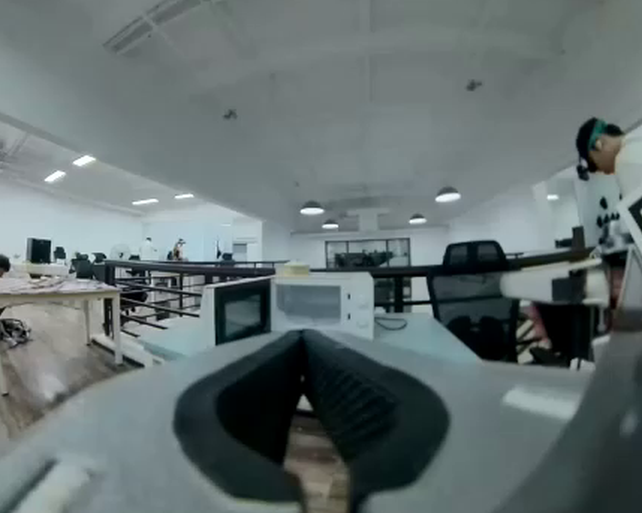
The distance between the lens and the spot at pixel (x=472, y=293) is four feet.
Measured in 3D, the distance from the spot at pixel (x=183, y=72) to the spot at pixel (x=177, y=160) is four feet.
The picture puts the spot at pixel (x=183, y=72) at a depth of seven feet.
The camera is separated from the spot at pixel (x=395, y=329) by four feet.
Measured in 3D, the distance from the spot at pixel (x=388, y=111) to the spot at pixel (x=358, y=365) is fourteen feet.
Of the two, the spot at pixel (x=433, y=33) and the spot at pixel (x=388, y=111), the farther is the spot at pixel (x=388, y=111).
